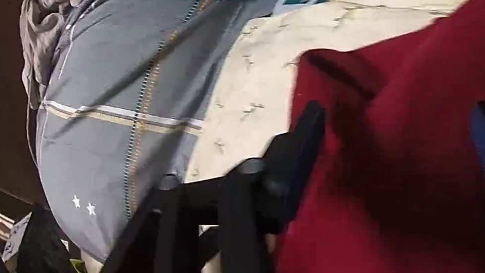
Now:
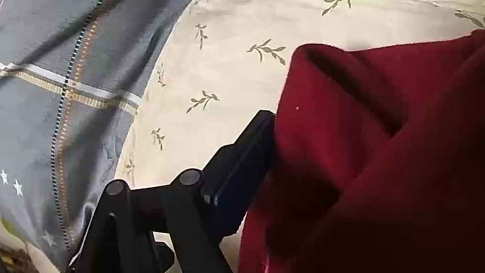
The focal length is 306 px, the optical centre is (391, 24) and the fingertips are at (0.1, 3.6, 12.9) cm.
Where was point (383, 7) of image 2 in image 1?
[377, 18]
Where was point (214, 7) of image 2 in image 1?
[256, 39]
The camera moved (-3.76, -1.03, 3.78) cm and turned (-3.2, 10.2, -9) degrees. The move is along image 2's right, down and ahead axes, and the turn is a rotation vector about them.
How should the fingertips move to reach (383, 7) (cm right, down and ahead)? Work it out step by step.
Match in image 1: (377, 18)
Lens distortion: small
Without the rotation = (377, 18) rotated by (3.2, -10.2, 9) degrees = (324, -6)
Parallax in x = 324 − 383 = -59 px
Pixels from centre = 324 − 391 = -67 px
Depth = (focal length × move right − pixels from centre × move ahead) ÷ parallax = (306 × (-3.76) − (-67) × 3.78) ÷ (-59) = (-1150.56 − (-253.26)) ÷ (-59) = -897.3 ÷ (-59) = 15.2 cm
Right of the camera = (x − centre x) × depth ÷ focal length = (383 − 391) × 15.2 ÷ 306 = -0.4 cm
Down from the camera = (y − centre y) × depth ÷ focal length = (7 − 24) × 15.2 ÷ 306 = -0.8 cm
From the fingertips = (right, down, depth) − fingertips = (-0.4, -0.8, 15.2) − (0.1, 3.6, 12.9) = (-0.5, -4.4, 2.3) cm
If I closed now, would that point be between the fingertips? no
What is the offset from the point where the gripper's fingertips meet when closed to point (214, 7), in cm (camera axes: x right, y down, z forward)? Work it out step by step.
Match in image 1: (256, 39)
Lens distortion: too large to triangulate
Depth ≈ 19.6 cm
Right of the camera ≈ -12.9 cm
Down from the camera ≈ -1.2 cm
From the fingertips = (right, down, depth) − fingertips = (-12.9, -1.2, 19.6) − (0.1, 3.6, 12.9) = (-13.0, -4.8, 6.7) cm
If I closed now, would that point be between the fingertips? no
